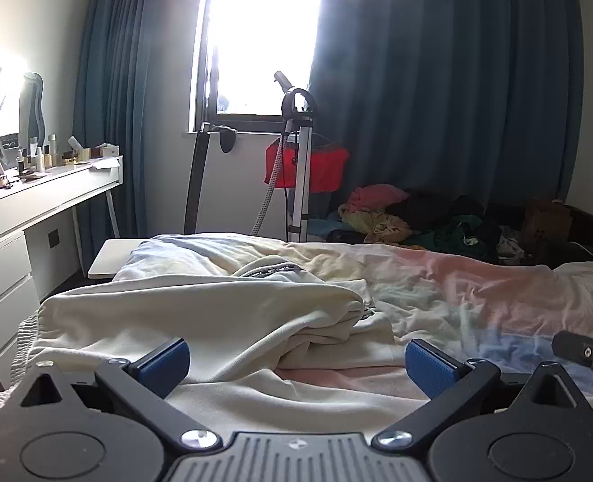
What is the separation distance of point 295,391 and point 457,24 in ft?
6.45

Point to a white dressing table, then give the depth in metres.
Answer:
(25, 204), 0.949 metres

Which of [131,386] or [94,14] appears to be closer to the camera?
[131,386]

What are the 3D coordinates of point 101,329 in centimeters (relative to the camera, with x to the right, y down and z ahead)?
(-29.1, 12.9, 42.8)

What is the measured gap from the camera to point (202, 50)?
1716 millimetres

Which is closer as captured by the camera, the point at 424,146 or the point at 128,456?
the point at 128,456

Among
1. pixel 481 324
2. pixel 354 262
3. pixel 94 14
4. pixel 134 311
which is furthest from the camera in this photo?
pixel 94 14

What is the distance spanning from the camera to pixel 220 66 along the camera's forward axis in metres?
1.79

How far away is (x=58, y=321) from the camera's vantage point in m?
0.43

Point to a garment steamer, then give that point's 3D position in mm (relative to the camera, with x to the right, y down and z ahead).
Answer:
(300,164), at (15, -296, 1271)

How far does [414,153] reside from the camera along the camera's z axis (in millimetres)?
1731

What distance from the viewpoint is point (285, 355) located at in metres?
0.47

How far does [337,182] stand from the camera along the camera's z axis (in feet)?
4.79

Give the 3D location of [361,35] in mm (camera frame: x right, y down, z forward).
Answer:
(337, -1087, 1510)

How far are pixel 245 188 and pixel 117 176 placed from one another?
742 mm

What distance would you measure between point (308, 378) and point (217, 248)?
0.40m

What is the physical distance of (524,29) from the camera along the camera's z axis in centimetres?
137.2

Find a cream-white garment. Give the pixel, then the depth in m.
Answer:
[214,308], 0.465 m

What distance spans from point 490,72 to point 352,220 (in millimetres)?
1217

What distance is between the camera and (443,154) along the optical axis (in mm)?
1707
